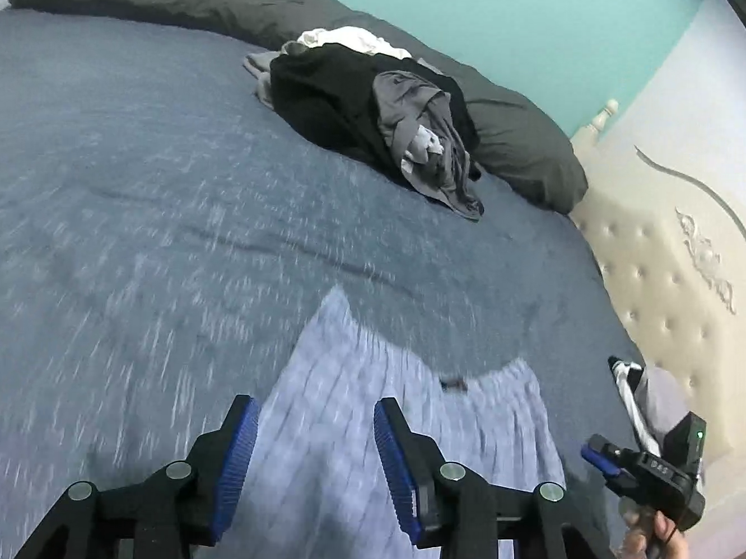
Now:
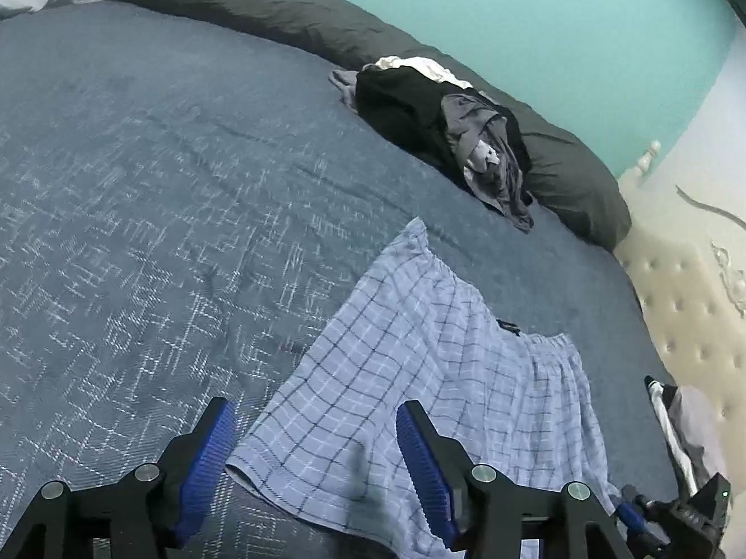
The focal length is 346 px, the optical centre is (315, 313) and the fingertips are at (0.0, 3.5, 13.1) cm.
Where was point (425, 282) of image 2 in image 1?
[348, 375]
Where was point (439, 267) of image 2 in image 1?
[366, 346]
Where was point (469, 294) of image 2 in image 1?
[405, 366]
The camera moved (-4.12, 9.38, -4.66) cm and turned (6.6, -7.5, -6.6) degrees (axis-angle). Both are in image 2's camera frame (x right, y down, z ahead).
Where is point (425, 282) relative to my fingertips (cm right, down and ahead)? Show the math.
Match in image 1: (348, 375)
Lens distortion: small
Without the rotation = (348, 375) rotated by (-6.6, 7.5, 6.6) degrees = (386, 425)
Disparity in y = 425 - 282 = 143 px
Pixels from centre = 425 - 313 = 112 px
Depth = (focal length × move down - pixels from centre × move ahead) / disparity = (346 × 9.38 - 112 × (-4.66)) / 143 = (3245.48 - (-521.92)) / 143 = 3767.4 / 143 = 26.3 cm
Right of the camera ≈ 8.8 cm
Down from the camera ≈ -2.4 cm
Offset = (right, down, depth) - fingertips = (8.8, -2.4, 26.3) - (0.0, 3.5, 13.1) = (8.8, -5.9, 13.2) cm
If I closed now, would that point be between the fingertips? no
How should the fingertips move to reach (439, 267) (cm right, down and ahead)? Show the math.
Match in image 1: (366, 346)
Lens distortion: small
Without the rotation = (366, 346) rotated by (-6.6, 7.5, 6.6) degrees = (408, 397)
Disparity in y = 397 - 267 = 130 px
Pixels from centre = 397 - 313 = 84 px
Depth = (focal length × move down - pixels from centre × move ahead) / disparity = (346 × 9.38 - 84 × (-4.66)) / 130 = (3245.48 - (-391.44)) / 130 = 3636.92 / 130 = 28.0 cm
Right of the camera ≈ 10.6 cm
Down from the camera ≈ -3.9 cm
Offset = (right, down, depth) - fingertips = (10.6, -3.9, 28.0) - (0.0, 3.5, 13.1) = (10.6, -7.4, 14.9) cm
If I closed now, would that point be between the fingertips? no
